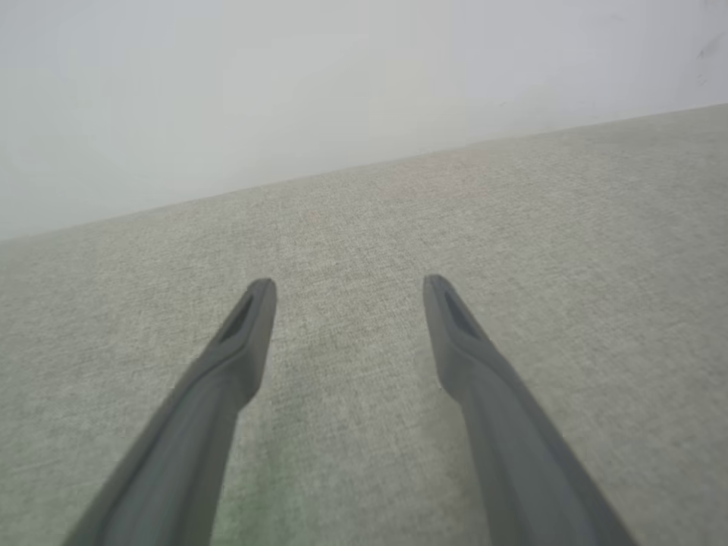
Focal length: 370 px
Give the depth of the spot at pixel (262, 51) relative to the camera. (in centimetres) 39.0 cm.
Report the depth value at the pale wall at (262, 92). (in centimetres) 41.3 cm.
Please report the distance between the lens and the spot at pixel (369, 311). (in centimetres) 16.9 cm.
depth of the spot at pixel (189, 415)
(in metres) 0.072 m.
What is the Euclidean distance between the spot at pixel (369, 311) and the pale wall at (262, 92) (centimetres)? 35.1 cm.
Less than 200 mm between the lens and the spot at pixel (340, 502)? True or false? True.
